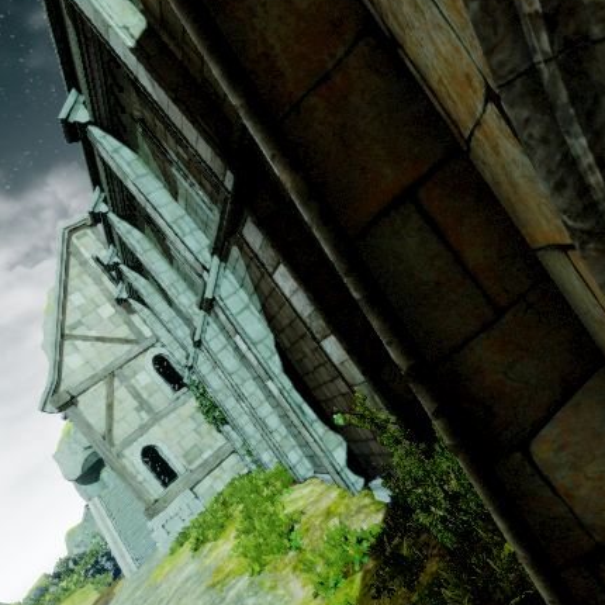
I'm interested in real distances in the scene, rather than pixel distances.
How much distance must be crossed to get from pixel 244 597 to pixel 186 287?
25.7 ft

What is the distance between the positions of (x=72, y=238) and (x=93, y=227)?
3.22 feet

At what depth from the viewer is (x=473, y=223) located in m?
1.63

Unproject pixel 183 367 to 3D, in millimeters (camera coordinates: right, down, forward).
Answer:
(-4852, 2779, 19343)

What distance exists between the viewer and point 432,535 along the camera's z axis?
5.78 metres

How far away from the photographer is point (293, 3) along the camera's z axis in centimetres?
171

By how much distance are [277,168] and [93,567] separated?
32.4 metres

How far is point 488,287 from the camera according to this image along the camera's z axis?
1.64 meters

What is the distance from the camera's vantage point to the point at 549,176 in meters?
0.77

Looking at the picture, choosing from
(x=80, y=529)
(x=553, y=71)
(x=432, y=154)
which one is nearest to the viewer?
(x=553, y=71)

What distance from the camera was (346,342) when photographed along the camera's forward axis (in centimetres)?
564

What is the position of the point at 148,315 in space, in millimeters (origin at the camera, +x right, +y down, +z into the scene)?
(-6384, 615, 19796)

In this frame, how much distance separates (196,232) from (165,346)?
37.8 ft

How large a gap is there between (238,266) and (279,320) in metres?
1.32

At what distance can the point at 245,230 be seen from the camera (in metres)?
6.28

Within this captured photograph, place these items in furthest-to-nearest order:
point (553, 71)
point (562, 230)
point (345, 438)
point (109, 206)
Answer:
point (109, 206), point (345, 438), point (562, 230), point (553, 71)

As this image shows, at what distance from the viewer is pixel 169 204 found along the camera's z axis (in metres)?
9.59

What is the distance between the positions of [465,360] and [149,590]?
17439 mm

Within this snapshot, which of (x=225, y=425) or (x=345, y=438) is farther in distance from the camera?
(x=225, y=425)

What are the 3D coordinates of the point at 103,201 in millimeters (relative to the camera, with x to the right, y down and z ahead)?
(-5366, -2724, 13080)

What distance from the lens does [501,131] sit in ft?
3.77

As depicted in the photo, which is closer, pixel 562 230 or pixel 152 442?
pixel 562 230

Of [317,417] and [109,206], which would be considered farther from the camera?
[109,206]
